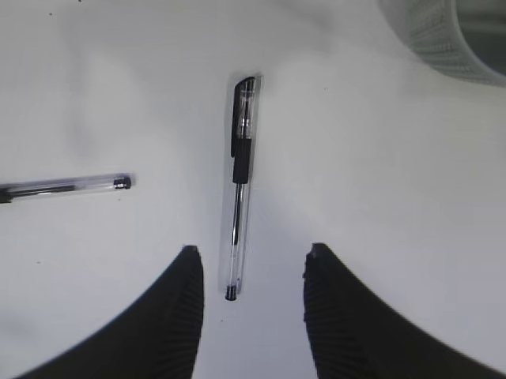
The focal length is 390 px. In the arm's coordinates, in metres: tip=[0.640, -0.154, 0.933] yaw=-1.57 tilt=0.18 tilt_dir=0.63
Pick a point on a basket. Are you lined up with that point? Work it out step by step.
Basket: pixel (443, 40)
Going straight down, the gripper lands at: (269, 154)
Offset right in the picture ~ 0.075 m
Offset up in the picture ~ 0.067 m
Picture right, in the arm's axes = (cos(yaw), sin(yaw)) = (cos(-1.57), sin(-1.57)) = (0.001, -1.000)
Picture up, in the arm's axes = (-sin(yaw), cos(yaw)) = (1.000, 0.001)
Move = offset right * picture right + offset up * picture up = 0.075 * (0.001, -1.000) + 0.067 * (1.000, 0.001) = (0.067, -0.075) m
Target = tip + move = (0.640, -0.154) + (0.067, -0.075) = (0.707, -0.229) m
Distance to move = sqrt(0.067**2 + (-0.075)**2) = 0.101 m
Lined up (within 0.02 m)? 0.101 >= 0.02, so no
